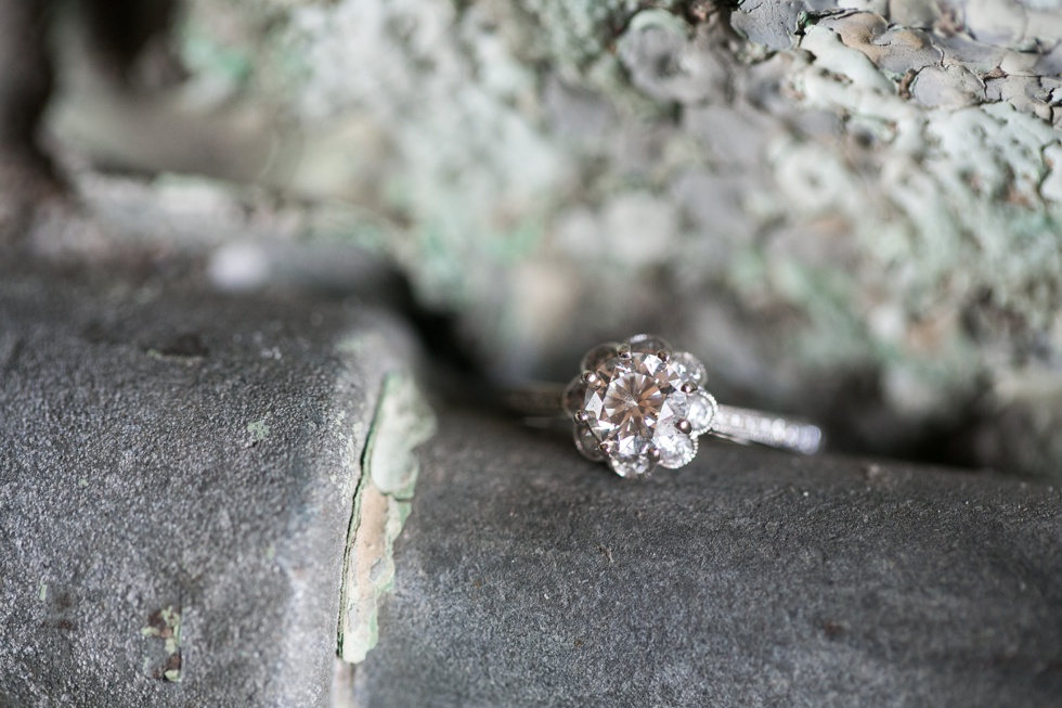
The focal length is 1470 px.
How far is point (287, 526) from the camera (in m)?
0.078
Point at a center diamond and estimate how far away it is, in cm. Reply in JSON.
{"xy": [635, 402], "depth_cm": 8.8}
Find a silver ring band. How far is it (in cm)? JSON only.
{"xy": [720, 428], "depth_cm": 9.3}
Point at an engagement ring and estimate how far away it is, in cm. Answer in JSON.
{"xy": [653, 408], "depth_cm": 8.7}
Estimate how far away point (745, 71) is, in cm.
9.0
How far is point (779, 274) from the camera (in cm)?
10.5
